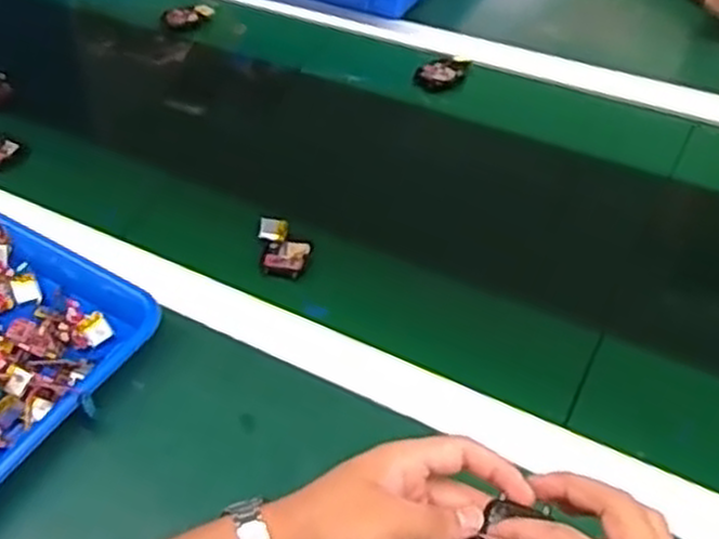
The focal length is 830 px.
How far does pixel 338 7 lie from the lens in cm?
91.7

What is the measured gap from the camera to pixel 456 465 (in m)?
0.455

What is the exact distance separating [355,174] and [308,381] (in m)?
0.816

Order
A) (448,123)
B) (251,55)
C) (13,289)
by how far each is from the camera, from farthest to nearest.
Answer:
(448,123) → (251,55) → (13,289)

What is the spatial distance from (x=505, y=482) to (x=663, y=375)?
7.79 inches

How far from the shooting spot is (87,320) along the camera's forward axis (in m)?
0.568

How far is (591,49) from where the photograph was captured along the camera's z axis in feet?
3.217

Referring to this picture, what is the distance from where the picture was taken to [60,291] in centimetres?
59.6

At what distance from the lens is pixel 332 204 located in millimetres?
1357

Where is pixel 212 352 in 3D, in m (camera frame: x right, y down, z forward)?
(-0.101, 0.057, 0.562)

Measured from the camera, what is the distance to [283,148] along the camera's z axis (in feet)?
4.387

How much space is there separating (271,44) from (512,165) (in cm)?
46.0

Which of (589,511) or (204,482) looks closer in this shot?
(589,511)

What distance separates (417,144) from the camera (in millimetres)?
1310

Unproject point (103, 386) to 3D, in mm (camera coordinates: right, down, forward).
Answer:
(-172, 79, 540)

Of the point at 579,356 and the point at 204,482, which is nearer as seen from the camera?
the point at 204,482

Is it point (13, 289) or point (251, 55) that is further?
point (251, 55)

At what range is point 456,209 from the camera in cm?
133.3

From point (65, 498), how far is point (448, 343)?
0.943 feet

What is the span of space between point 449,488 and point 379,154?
0.912 m

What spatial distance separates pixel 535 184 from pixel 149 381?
86.8 cm

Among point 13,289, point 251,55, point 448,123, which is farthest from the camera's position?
point 448,123

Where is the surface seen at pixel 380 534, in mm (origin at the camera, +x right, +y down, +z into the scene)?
(10, 133, 423)
